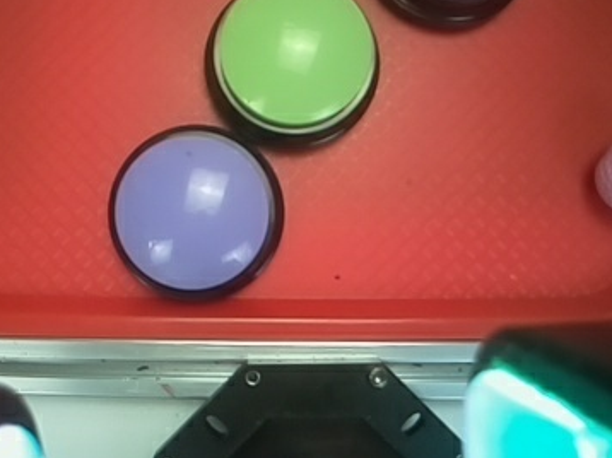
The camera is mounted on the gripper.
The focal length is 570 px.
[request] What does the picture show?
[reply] A red tray holds round buttons with black rims, including a green one and a pale purple one, with a metal rail and black gripper parts along the bottom edge.
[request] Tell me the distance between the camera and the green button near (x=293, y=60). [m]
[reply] 0.258 metres
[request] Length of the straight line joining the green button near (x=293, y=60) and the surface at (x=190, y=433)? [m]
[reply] 0.180 metres
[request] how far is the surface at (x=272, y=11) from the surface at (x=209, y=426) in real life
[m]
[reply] 0.196 metres
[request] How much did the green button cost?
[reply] Can't tell from the photo.
